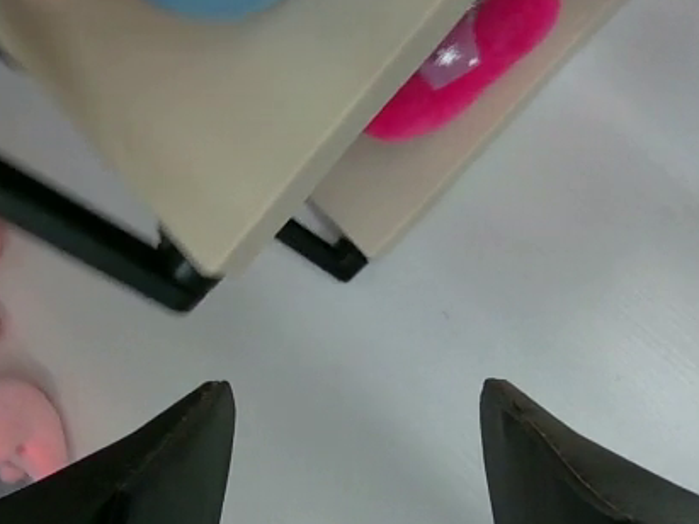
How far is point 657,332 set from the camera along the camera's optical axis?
41.0cm

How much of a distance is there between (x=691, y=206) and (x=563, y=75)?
0.367 ft

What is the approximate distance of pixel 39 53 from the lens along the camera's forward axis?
26.9 centimetres

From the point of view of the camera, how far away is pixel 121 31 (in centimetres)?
25.7

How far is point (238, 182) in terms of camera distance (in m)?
0.242

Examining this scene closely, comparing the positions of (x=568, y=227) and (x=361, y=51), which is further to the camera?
(x=568, y=227)

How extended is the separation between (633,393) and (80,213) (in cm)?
34.2

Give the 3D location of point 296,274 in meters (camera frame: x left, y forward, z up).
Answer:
(0.038, 0.485, -0.010)

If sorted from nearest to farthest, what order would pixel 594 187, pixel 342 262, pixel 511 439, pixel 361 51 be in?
pixel 511 439 → pixel 361 51 → pixel 594 187 → pixel 342 262

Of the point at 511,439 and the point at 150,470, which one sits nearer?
the point at 150,470

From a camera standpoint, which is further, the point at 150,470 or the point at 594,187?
the point at 594,187

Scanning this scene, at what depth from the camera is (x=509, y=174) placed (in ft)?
1.429

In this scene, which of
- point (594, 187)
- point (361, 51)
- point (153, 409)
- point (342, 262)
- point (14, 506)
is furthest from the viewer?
point (153, 409)

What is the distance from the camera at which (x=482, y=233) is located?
1.451 ft

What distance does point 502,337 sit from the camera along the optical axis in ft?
1.443

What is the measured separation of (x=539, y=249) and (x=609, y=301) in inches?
2.15

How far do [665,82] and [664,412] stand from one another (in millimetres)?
202

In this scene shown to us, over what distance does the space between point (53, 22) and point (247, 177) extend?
0.105 meters

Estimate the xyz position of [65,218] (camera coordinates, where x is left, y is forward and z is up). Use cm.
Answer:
(10.1, 23.7, 1.5)

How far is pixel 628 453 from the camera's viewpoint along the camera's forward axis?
41.7cm

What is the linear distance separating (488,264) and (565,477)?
1.183 ft

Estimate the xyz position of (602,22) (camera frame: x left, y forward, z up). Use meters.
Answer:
(-0.152, 0.407, 0.143)

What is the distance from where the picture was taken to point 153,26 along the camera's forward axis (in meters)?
0.252
